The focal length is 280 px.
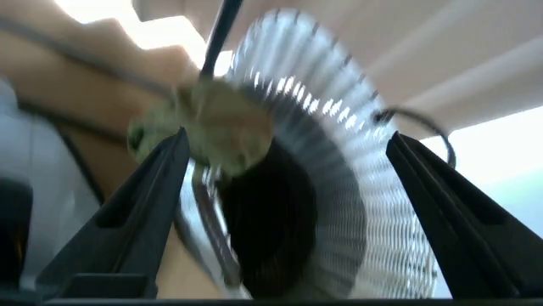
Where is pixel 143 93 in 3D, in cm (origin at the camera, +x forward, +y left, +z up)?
(65.9, 30.5, 14.5)

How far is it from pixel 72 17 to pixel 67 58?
94mm

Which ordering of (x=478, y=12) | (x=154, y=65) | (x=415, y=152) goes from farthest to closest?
(x=154, y=65)
(x=478, y=12)
(x=415, y=152)

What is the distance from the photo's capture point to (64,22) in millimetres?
587

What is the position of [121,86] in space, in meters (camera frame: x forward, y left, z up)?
(0.635, 0.347, 0.158)

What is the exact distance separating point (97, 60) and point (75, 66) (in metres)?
0.044

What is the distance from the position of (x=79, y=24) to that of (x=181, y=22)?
221 millimetres

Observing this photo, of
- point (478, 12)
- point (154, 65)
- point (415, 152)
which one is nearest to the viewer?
point (415, 152)

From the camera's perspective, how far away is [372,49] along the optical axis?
2.044 feet

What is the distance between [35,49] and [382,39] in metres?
0.728

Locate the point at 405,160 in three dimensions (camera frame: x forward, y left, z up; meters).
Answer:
(0.135, -0.066, -0.003)

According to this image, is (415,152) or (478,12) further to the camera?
(478,12)

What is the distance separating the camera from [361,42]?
607 mm

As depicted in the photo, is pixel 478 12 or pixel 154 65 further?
pixel 154 65

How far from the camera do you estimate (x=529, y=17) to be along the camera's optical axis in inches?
18.36

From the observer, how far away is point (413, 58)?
61.5 cm

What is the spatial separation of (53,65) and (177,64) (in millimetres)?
257

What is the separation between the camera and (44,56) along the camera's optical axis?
0.565m

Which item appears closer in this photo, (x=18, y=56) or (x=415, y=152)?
(x=415, y=152)

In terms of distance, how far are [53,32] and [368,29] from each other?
26.28 inches

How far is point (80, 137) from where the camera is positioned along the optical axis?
1.974 feet

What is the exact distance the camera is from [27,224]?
0.385 m

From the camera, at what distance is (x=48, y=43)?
57.4 centimetres
